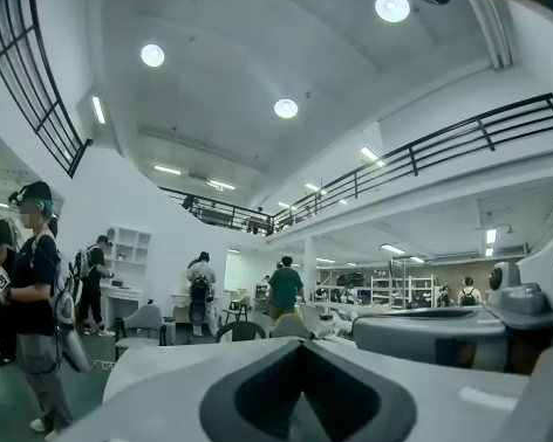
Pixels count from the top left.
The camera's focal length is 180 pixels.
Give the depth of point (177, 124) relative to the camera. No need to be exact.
~18 feet
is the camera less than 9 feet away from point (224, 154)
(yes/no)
no
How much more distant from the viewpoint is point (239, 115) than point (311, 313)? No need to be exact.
~8 feet
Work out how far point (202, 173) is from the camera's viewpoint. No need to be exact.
~25 feet
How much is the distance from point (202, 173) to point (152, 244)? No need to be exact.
~17 feet
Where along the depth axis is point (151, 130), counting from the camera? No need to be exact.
~18 feet
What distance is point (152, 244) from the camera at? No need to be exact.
~10 feet
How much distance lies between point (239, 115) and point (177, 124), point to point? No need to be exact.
~7 feet
